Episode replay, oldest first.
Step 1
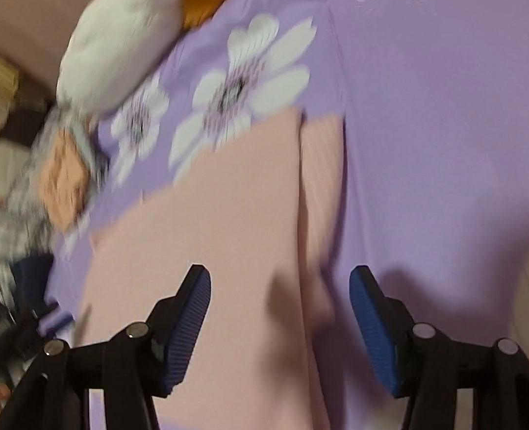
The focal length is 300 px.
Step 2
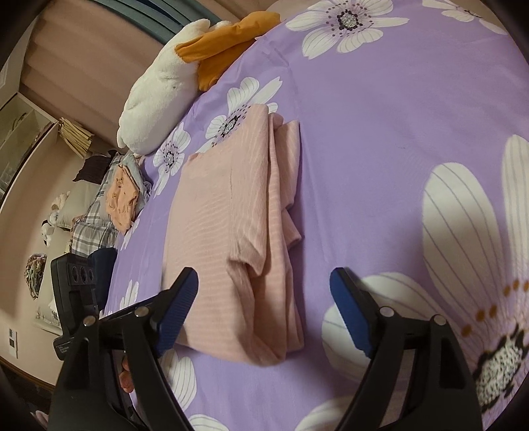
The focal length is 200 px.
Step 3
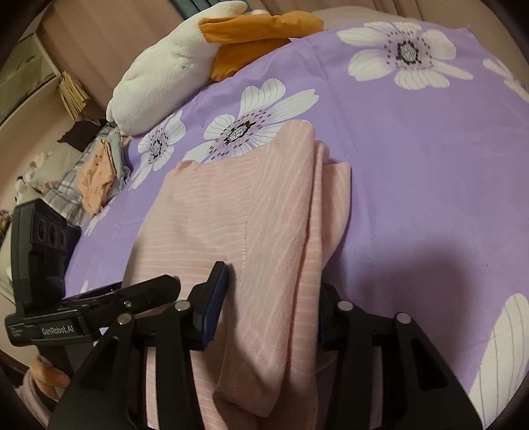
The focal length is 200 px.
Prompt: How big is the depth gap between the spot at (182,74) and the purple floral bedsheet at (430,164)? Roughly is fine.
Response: 22 cm.

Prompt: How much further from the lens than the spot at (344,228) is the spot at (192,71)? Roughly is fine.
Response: 22 cm.

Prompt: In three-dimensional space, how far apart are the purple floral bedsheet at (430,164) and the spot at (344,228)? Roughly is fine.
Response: 9 cm.

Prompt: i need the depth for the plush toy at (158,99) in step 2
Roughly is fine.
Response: 42 cm.

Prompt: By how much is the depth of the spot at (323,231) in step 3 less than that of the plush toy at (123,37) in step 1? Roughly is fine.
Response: 30 cm.

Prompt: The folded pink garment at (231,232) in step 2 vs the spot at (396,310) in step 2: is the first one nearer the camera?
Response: No.

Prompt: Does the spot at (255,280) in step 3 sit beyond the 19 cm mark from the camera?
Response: No.

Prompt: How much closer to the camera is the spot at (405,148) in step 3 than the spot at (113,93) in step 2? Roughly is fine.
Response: 84 cm.

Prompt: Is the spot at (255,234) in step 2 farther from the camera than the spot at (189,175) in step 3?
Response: No.

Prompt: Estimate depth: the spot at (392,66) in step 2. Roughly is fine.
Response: 14 cm.

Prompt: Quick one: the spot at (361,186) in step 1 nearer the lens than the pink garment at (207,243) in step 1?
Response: Yes.

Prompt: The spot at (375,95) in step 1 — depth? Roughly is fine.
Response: 19 cm.

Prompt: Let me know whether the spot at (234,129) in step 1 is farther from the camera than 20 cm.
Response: Yes.

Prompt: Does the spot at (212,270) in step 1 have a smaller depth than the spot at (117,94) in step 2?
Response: Yes.

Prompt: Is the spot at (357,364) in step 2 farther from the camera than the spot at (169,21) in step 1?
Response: No.

